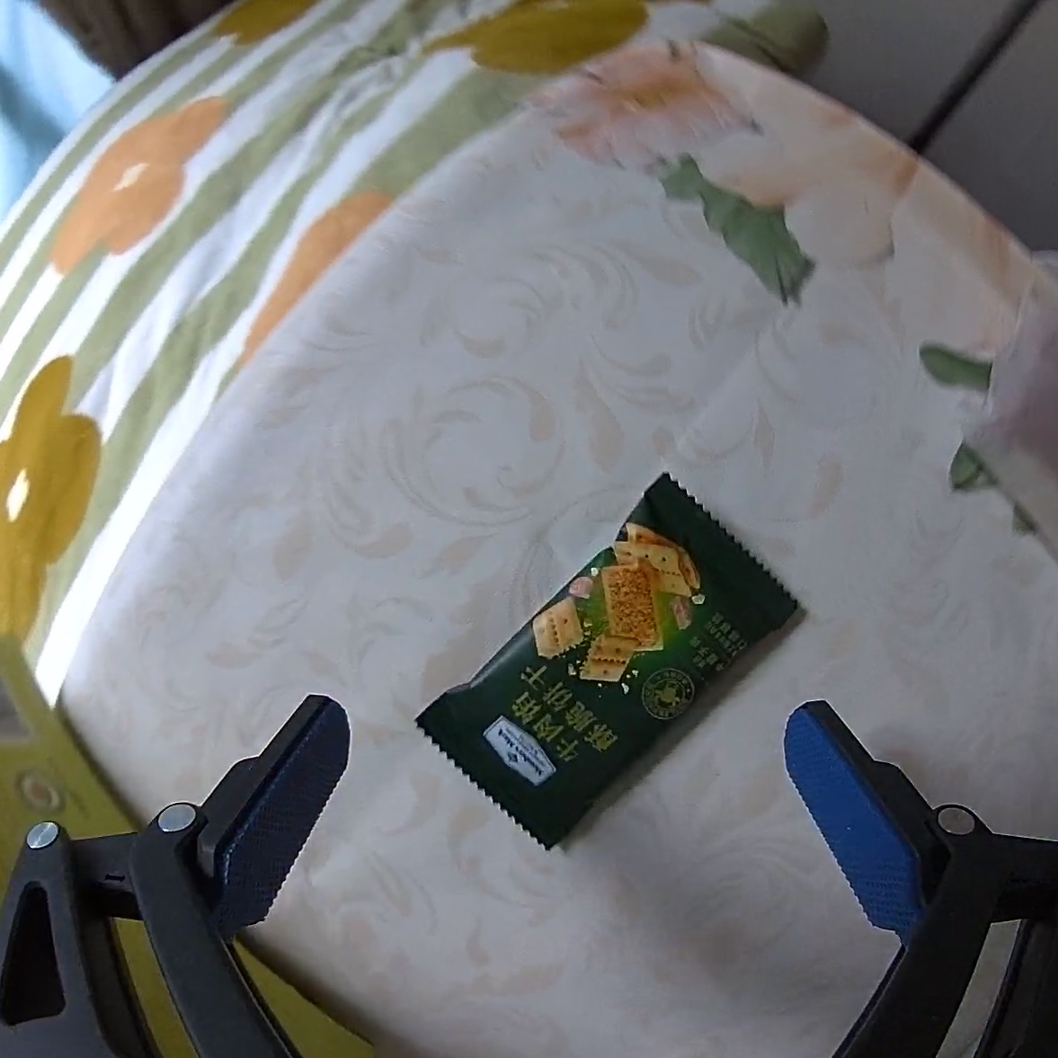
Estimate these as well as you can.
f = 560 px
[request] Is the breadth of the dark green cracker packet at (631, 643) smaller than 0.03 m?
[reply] no
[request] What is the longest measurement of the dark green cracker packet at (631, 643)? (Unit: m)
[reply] 0.093 m
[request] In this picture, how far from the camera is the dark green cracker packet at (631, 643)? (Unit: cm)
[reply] 13.9 cm
